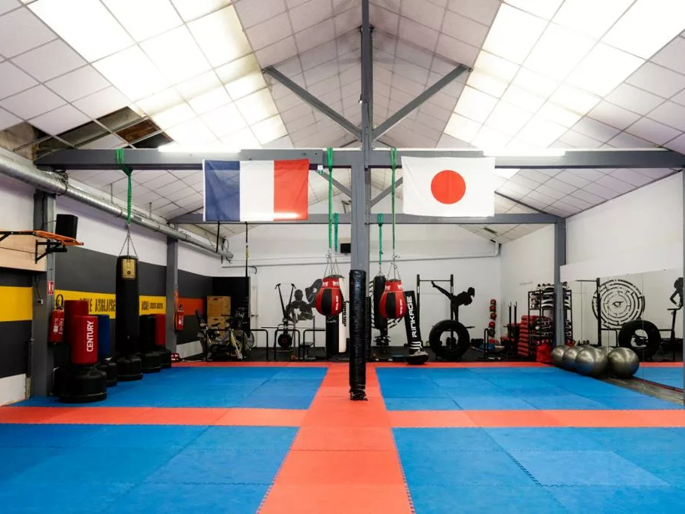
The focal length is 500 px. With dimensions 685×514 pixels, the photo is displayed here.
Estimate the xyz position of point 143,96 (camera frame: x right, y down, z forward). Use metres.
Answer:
(-2.51, -2.03, 6.40)

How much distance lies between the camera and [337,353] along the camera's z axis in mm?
12287

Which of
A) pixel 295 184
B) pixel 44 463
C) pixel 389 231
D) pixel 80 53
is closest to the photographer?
pixel 44 463

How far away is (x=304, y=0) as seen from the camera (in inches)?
244

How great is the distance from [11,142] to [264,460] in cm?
499

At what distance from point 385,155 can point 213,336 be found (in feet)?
22.9

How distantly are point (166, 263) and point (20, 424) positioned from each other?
6.67 m

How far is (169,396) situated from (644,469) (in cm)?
576

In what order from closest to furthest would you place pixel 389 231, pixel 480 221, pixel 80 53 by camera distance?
1. pixel 80 53
2. pixel 480 221
3. pixel 389 231

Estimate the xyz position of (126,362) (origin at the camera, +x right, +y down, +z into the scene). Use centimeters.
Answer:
(-356, 175, 839)

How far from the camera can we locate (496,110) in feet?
25.6

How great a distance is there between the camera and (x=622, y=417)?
569 centimetres

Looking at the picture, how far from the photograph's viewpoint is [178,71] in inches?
245

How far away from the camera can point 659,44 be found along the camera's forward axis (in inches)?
191

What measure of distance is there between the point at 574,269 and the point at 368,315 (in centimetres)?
453

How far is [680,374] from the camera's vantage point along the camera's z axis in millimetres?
8514

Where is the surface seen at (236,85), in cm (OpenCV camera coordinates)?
(-151, -245, 723)

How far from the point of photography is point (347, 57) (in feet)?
26.4

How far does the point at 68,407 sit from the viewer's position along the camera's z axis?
630cm

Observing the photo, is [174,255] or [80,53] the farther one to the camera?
[174,255]

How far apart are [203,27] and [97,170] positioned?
3293mm

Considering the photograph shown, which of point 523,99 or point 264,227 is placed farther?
point 264,227

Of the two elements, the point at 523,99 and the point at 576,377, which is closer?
the point at 523,99
